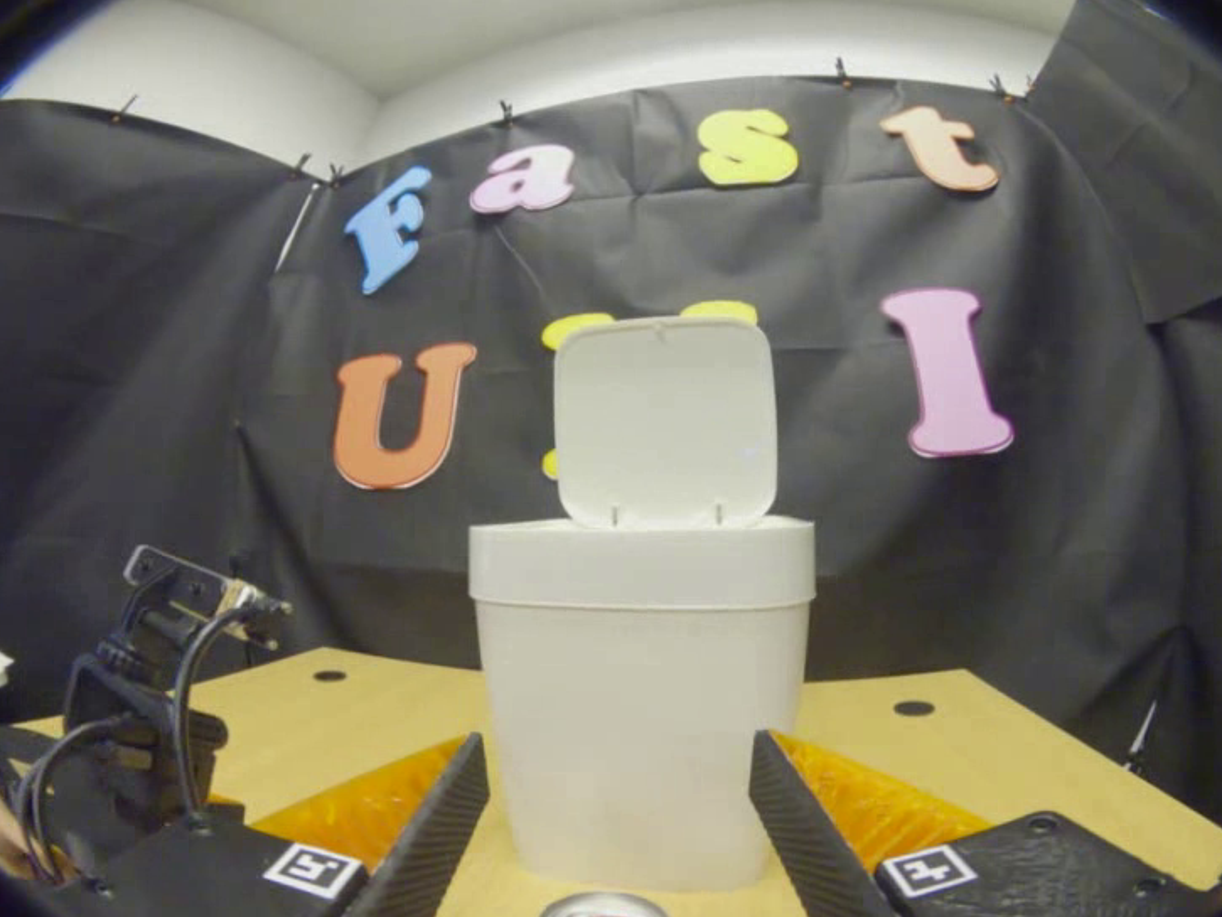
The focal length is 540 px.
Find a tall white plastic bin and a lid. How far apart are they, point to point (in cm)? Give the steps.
Tall white plastic bin: pixel (646, 595), depth ≈ 26.8 cm
Lid: pixel (661, 381), depth ≈ 44.3 cm
Gap across the image ≈ 17.3 cm
Depth gap = 44.3 - 26.8 = 17.5 cm
Straight-line distance = √(gap across the image² + depth gap²) = √(17.3² + 17.5²) = 24.6 cm
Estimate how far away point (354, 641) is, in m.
0.908
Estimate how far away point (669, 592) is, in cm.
26.6
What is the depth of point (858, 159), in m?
0.718
